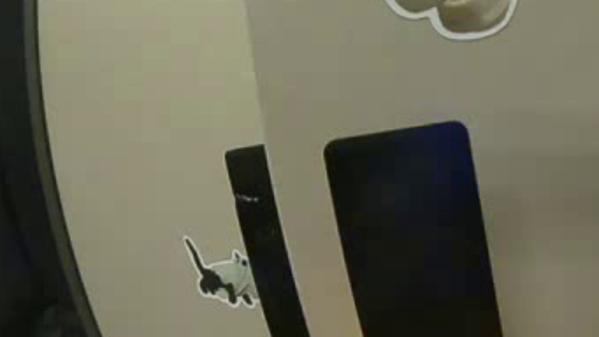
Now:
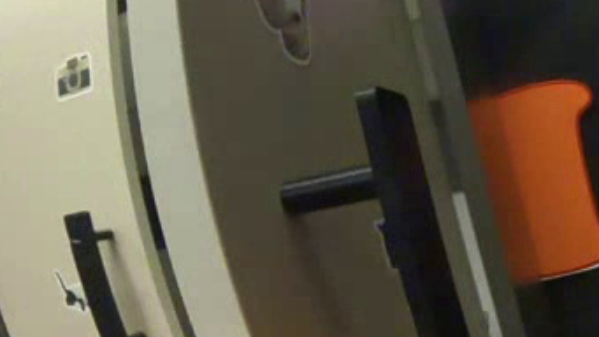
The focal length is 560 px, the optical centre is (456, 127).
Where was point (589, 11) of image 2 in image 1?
out of view
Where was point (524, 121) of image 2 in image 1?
out of view
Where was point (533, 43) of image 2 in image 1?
out of view
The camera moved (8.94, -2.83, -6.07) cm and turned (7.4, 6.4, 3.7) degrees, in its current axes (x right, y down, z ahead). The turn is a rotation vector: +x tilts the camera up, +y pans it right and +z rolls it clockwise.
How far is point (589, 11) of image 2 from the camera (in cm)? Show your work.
In image 1: out of view, so can't triangulate
Estimated depth ~ 81.8 cm
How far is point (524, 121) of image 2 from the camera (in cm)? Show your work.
In image 1: out of view, so can't triangulate
Estimated depth ~ 79.1 cm
